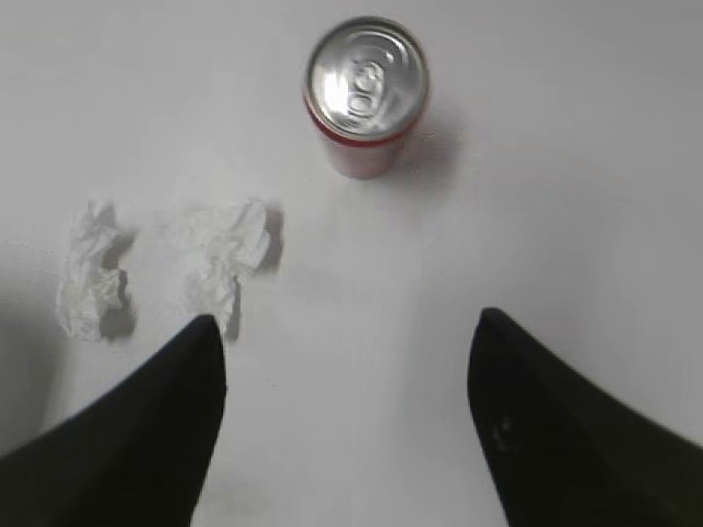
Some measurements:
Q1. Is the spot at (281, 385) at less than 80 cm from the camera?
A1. yes

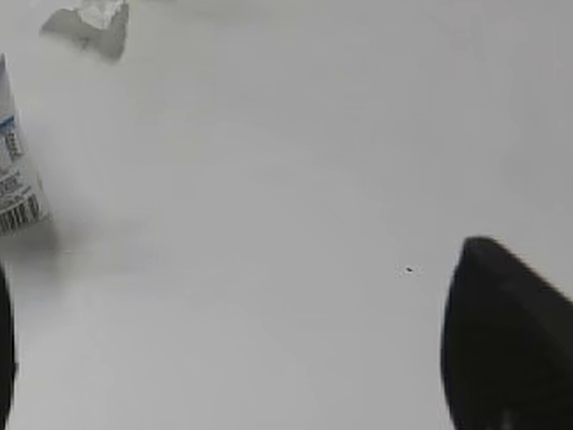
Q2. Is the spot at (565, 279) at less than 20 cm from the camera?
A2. no

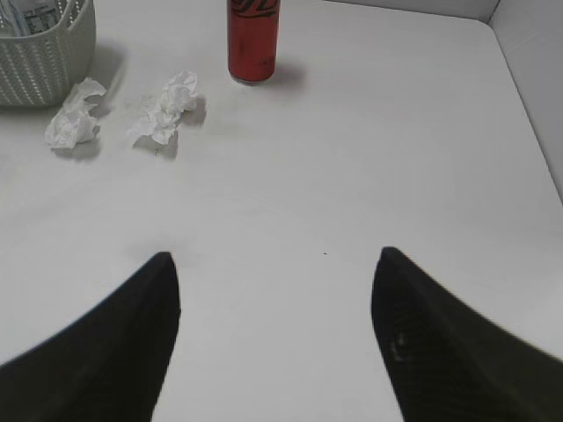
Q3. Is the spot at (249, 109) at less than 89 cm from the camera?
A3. yes

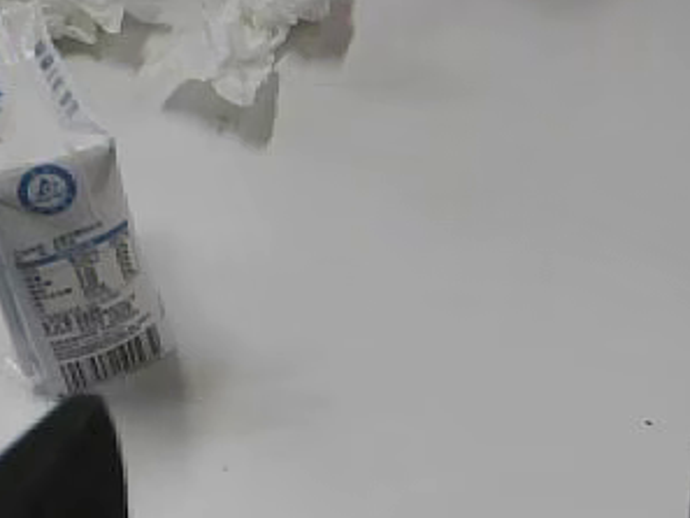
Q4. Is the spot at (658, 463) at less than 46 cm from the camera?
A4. yes

